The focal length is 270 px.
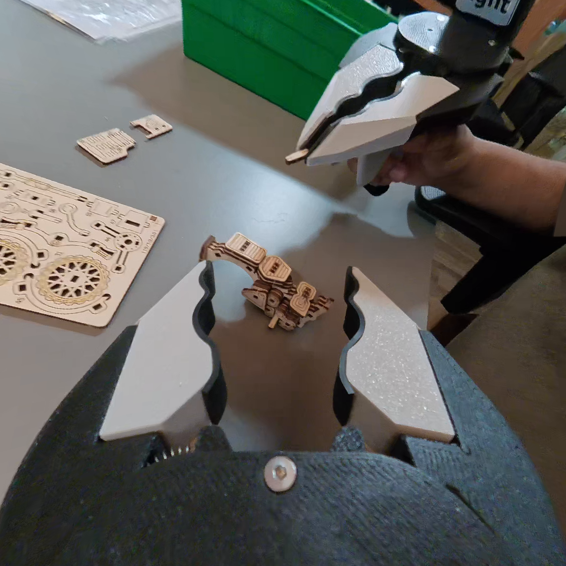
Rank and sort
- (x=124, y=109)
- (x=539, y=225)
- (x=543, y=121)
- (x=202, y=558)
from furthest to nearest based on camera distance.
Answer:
(x=543, y=121) → (x=539, y=225) → (x=124, y=109) → (x=202, y=558)

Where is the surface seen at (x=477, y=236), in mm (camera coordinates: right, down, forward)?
(238, -56, 331)

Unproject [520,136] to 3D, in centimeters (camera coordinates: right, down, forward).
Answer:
(143.1, -88.3, 164.7)

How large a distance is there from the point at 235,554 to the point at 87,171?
246 millimetres

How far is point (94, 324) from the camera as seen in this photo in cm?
14.7

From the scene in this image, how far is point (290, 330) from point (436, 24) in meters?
0.23

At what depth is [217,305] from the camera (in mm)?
181

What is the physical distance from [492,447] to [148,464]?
0.07 meters

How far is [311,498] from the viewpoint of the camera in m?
0.05

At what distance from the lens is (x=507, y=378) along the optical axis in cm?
18.9

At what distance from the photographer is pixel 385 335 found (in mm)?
87

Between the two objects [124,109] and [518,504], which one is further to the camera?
[124,109]

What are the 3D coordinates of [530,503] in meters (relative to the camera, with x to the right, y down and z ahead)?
(0.046, 0.041, 0.048)

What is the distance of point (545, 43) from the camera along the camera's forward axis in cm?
276.0

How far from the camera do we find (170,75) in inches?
12.18

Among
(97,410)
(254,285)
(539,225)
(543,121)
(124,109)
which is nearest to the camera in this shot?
(97,410)

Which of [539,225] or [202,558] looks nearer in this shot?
[202,558]

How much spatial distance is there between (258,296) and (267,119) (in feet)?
0.87

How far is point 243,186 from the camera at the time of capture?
254mm

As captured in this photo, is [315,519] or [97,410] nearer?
[315,519]

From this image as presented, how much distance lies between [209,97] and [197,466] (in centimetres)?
36.8

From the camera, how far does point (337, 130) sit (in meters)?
0.15

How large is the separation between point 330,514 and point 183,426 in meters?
0.04
